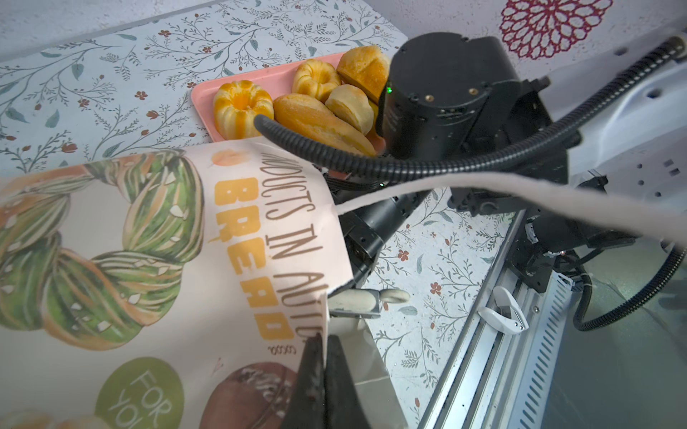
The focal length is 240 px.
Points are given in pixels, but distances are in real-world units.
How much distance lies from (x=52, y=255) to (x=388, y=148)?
18.8 centimetres

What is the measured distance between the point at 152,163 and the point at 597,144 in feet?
0.857

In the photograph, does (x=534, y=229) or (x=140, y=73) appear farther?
(x=534, y=229)

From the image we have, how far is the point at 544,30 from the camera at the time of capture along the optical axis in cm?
51.1

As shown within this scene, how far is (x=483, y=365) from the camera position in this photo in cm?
32.6

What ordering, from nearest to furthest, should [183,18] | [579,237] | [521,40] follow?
[579,237]
[183,18]
[521,40]

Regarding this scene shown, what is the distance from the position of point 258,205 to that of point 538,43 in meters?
0.734

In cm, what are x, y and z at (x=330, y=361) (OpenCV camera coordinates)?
(0.2, 4.5, 7.8)

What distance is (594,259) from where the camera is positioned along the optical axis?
1.434ft

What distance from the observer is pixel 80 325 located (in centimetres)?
9.6

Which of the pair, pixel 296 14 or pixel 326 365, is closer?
pixel 326 365

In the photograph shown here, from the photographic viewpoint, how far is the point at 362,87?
0.381 meters

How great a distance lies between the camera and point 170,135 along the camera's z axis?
14.05 inches

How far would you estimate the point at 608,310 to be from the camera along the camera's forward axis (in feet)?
1.324

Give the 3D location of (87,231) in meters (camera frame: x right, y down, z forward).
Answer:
(-0.106, 0.008, 0.109)

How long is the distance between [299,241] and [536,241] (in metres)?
0.494

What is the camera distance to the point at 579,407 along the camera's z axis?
0.334 m

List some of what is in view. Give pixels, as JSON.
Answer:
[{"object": "white cord handle", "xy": [521, 190]}]
